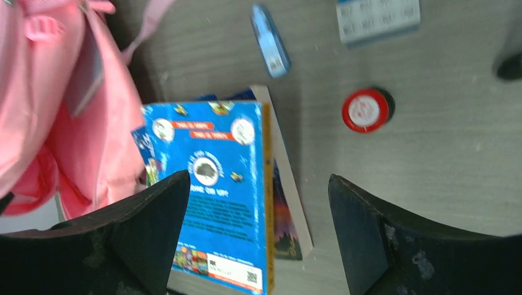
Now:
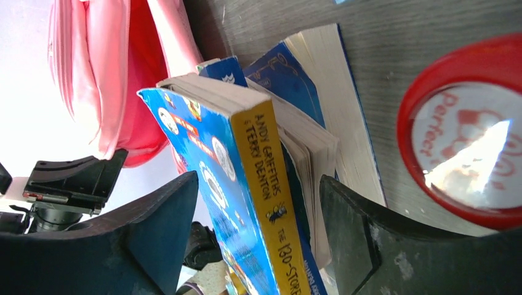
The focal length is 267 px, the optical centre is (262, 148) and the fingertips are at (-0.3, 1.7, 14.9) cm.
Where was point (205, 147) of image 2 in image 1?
[218, 134]
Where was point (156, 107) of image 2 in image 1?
[155, 119]
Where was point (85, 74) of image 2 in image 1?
[23, 99]
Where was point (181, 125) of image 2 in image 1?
[186, 127]
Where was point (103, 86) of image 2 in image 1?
[39, 113]
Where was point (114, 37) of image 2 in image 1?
[61, 74]
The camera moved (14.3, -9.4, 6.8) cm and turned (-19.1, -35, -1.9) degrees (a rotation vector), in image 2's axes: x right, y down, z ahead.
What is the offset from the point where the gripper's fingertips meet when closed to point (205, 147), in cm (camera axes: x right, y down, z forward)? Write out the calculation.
Match in image 1: (218, 134)
Lens distortion: small
Without the rotation = (218, 134) rotated by (19.1, 35, 1.9) degrees = (398, 31)
Shift in x = 398 - 205 = 193 px
Pixels from centre = 398 - 262 = 136 px
Depth = (focal length · move right - pixels from centre · move ahead) / shift = (267 · 14.3 - 136 · 6.8) / 193 = (3818.1 - 924.8) / 193 = 2893.3 / 193 = 15.0 cm
Right of the camera = (x - centre x) · depth / focal length = (205 - 262) · 15.0 / 267 = -3.2 cm
Down from the camera = (y - centre y) · depth / focal length = (147 - 148) · 15.0 / 267 = -0.1 cm
Offset = (right, down, depth) - fingertips = (-3.2, -0.1, 15.0) - (-0.3, 1.7, 14.9) = (-2.9, -1.8, 0.1) cm
Between the fingers? maybe
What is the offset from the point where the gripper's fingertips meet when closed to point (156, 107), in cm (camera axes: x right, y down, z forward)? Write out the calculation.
Match in image 1: (155, 119)
Lens distortion: small
Without the rotation = (155, 119) rotated by (19.1, 35, 1.9) degrees = (327, 22)
Shift in x = 327 - 156 = 171 px
Pixels from centre = 327 - 262 = 65 px
Depth = (focal length · move right - pixels from centre · move ahead) / shift = (267 · 14.3 - 65 · 6.8) / 171 = (3818.1 - 442) / 171 = 3376.1 / 171 = 19.7 cm
Right of the camera = (x - centre x) · depth / focal length = (156 - 262) · 19.7 / 267 = -7.8 cm
Down from the camera = (y - centre y) · depth / focal length = (107 - 148) · 19.7 / 267 = -3.0 cm
Offset = (right, down, depth) - fingertips = (-7.8, -3.0, 19.7) - (-0.3, 1.7, 14.9) = (-7.5, -4.7, 4.8) cm
Between the fingers? no
